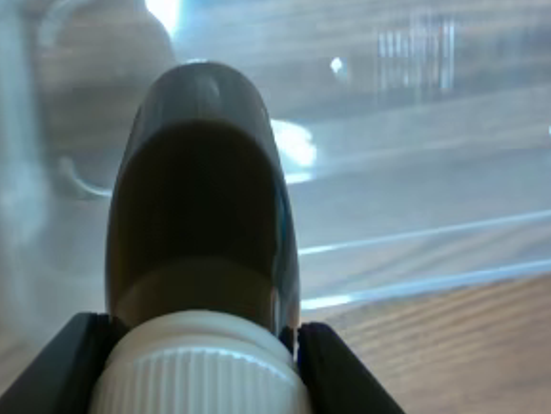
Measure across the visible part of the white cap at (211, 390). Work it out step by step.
Actual size ≈ 2.6 cm
Endpoints: (94, 390), (306, 390)
Size in pixels = 306 − 94 = 212 px
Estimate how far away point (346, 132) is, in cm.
31.9
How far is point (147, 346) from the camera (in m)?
0.075
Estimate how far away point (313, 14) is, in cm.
29.9
